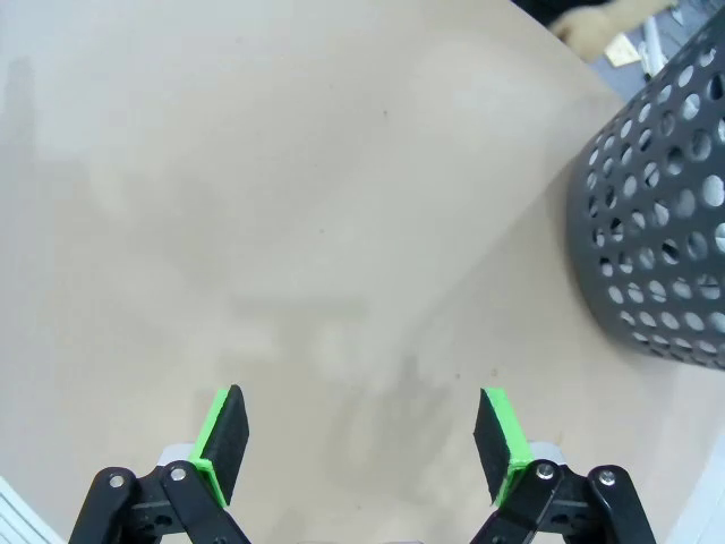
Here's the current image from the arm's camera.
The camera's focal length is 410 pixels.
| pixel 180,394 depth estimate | 8.8 inches |
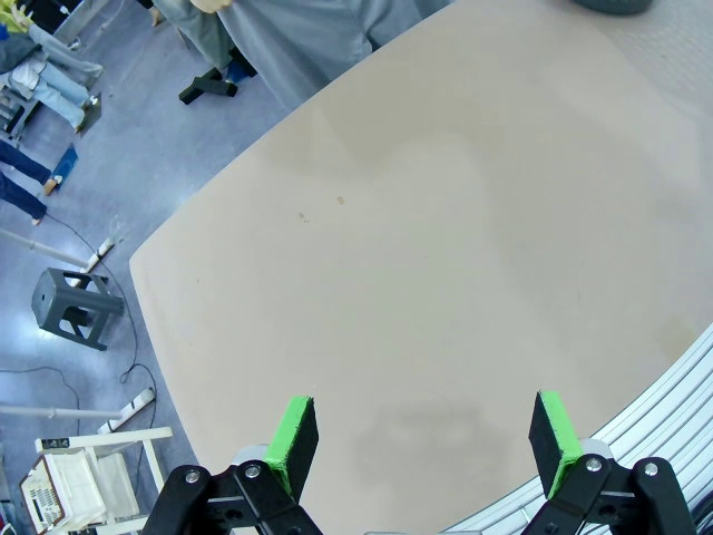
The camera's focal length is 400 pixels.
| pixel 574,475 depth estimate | 3.1 inches |
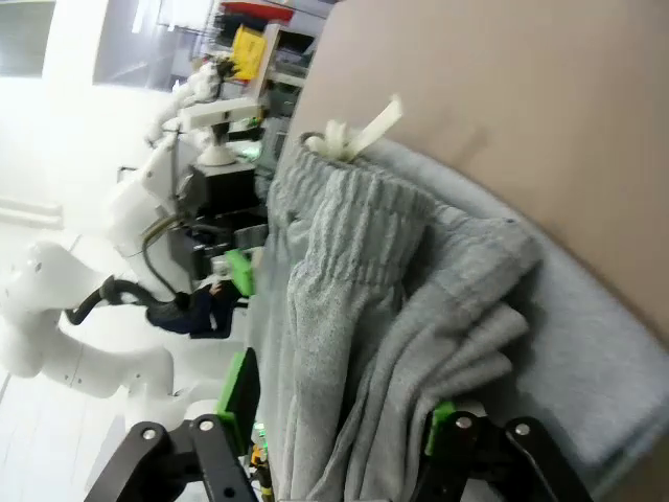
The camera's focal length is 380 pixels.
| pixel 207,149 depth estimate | 13.5 inches |
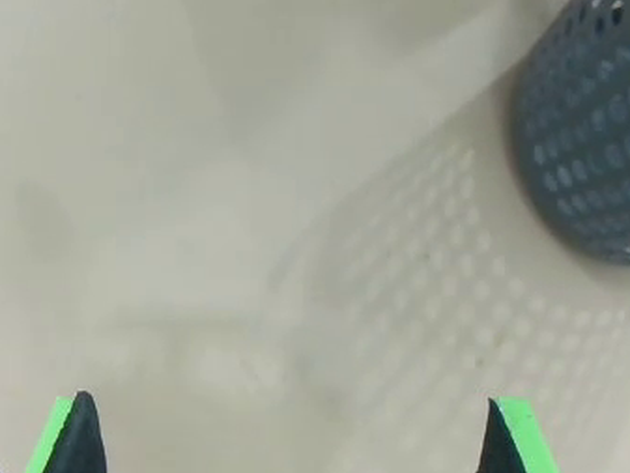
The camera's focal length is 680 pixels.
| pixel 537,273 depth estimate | 18.5 inches |
